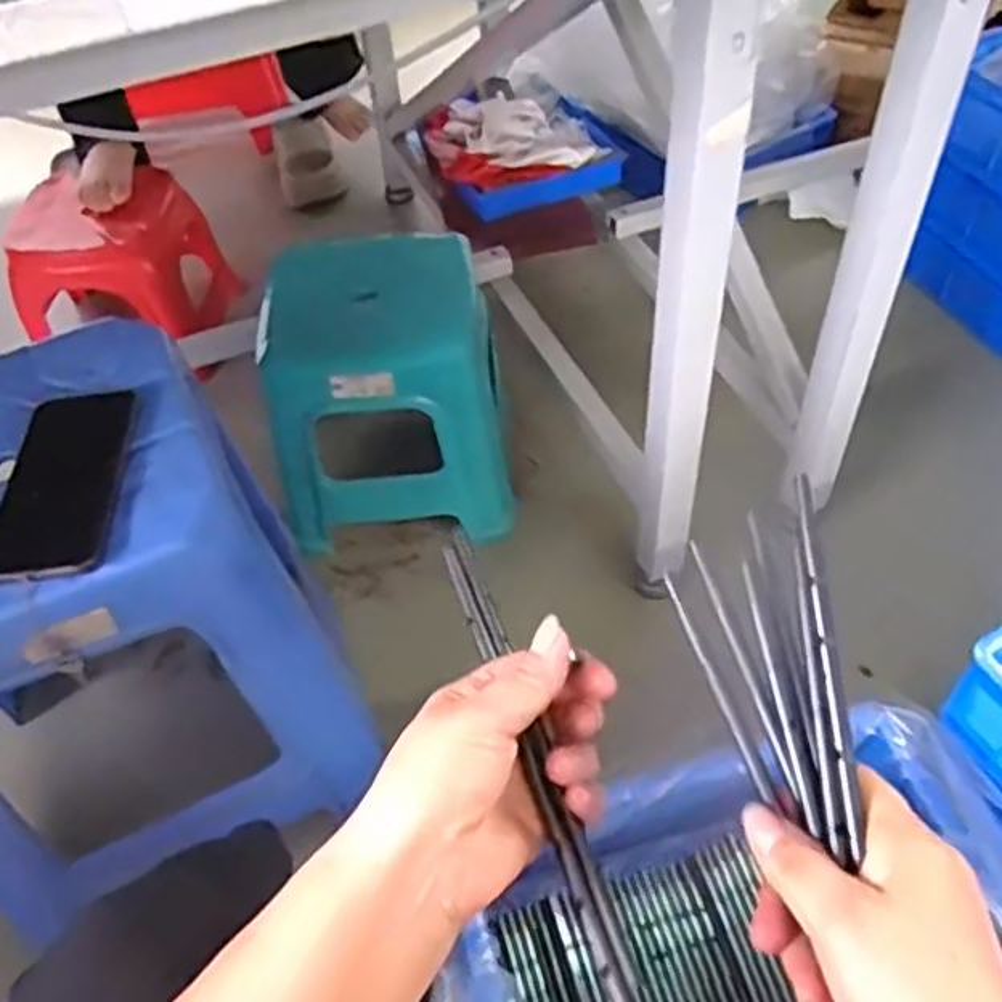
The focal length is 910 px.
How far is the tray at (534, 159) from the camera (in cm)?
131.8
